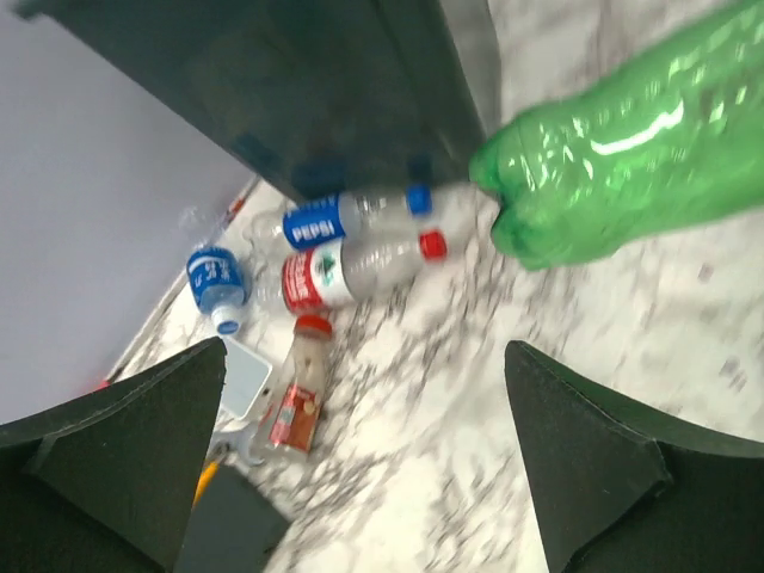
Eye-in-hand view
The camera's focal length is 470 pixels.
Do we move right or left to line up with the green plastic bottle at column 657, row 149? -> right
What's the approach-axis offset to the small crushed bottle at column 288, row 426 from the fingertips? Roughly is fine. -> 0.10 meters
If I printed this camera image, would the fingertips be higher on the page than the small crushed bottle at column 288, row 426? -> yes
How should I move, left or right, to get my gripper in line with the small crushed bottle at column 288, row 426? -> left
